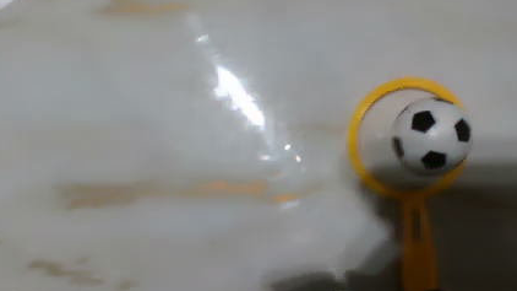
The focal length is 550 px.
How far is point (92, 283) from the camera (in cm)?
28.0
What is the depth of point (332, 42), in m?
0.269
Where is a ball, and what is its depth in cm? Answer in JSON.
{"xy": [431, 130], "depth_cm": 24.5}
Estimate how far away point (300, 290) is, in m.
0.280
